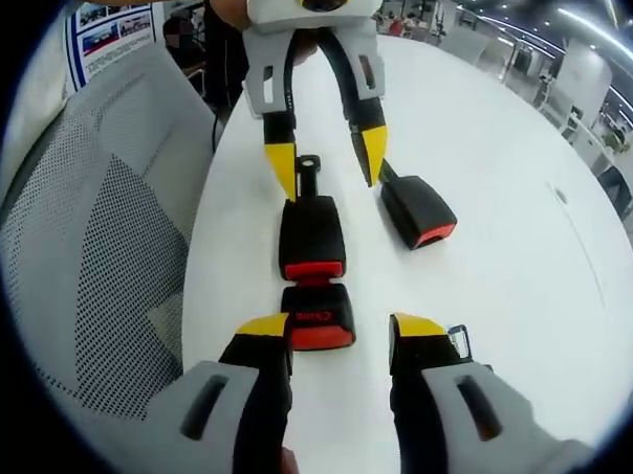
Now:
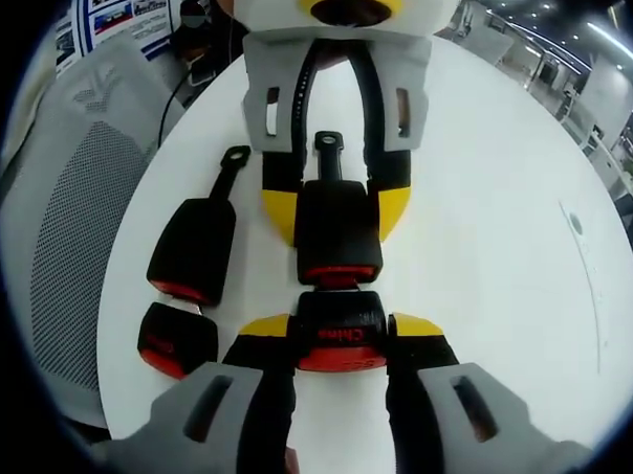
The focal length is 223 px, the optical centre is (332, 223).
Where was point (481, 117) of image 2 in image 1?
[472, 121]
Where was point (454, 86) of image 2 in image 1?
[446, 95]
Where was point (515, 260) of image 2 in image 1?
[514, 223]
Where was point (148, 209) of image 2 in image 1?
[228, 214]
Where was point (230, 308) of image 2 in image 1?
[347, 276]
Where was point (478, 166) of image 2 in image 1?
[477, 161]
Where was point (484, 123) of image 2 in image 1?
[475, 126]
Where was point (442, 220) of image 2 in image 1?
[463, 201]
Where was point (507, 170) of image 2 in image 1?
[498, 161]
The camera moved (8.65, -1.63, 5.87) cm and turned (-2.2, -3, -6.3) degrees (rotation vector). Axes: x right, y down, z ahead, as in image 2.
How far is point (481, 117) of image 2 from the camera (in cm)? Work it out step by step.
In image 1: (472, 121)
Lens distortion: too large to triangulate
Estimated depth: about 29.0 cm
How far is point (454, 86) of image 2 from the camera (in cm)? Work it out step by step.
In image 1: (446, 95)
Lens distortion: too large to triangulate
Estimated depth: about 35.0 cm
